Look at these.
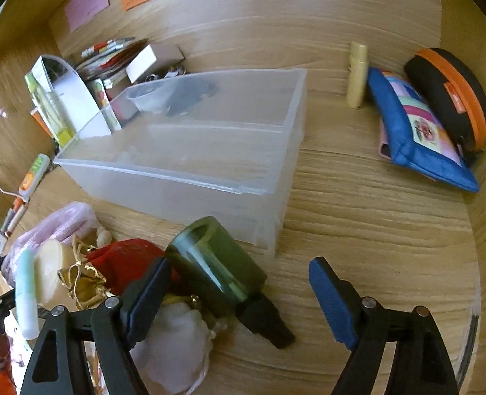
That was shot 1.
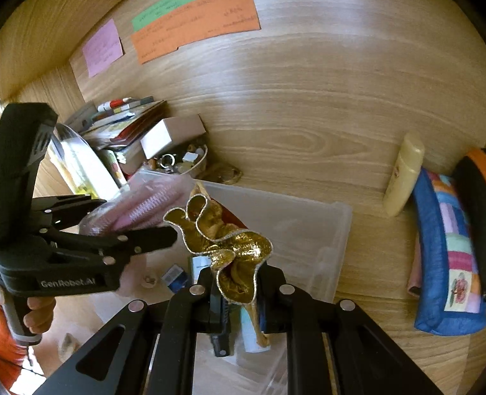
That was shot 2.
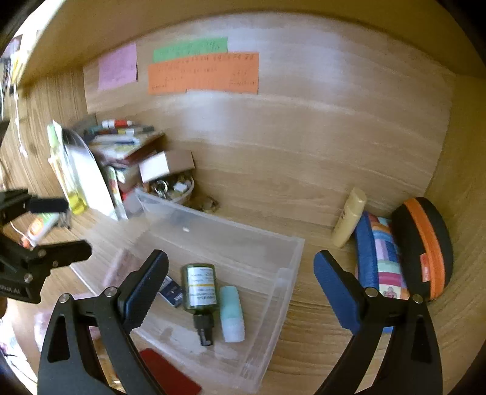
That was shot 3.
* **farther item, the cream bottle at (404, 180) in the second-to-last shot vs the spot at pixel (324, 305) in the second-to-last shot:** The cream bottle at (404, 180) in the second-to-last shot.
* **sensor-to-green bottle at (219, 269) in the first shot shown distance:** 100mm.
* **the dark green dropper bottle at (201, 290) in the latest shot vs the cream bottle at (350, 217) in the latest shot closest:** The dark green dropper bottle.
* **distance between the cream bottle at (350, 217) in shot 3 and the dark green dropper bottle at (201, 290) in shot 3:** 221mm.
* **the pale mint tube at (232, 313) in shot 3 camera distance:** 182mm.
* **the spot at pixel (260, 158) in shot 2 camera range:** 292mm.
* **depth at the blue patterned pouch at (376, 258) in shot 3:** 184mm.
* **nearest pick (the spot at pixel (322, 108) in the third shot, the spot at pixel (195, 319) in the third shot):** The spot at pixel (195, 319) in the third shot.
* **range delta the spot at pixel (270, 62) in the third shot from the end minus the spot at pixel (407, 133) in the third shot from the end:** 146mm.
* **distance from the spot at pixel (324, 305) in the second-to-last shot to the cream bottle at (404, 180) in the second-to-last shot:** 181mm.
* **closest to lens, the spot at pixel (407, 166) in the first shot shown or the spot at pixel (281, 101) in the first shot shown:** The spot at pixel (407, 166) in the first shot shown.
